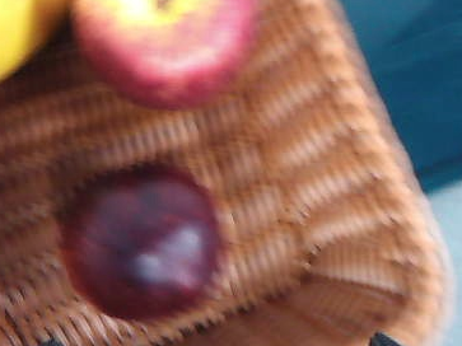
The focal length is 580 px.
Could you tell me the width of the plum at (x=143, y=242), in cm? From the image, the width of the plum at (x=143, y=242) is estimated at 5.7 centimeters.
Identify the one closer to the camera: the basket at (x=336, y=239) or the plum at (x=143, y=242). Of the basket at (x=336, y=239) and the plum at (x=143, y=242), the shallower in depth is the plum.
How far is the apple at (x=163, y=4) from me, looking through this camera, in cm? Looking through the camera, the apple at (x=163, y=4) is about 20.4 centimeters away.
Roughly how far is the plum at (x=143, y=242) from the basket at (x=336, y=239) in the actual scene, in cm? The 3D distance between the plum at (x=143, y=242) and the basket at (x=336, y=239) comes to 9.6 centimeters.
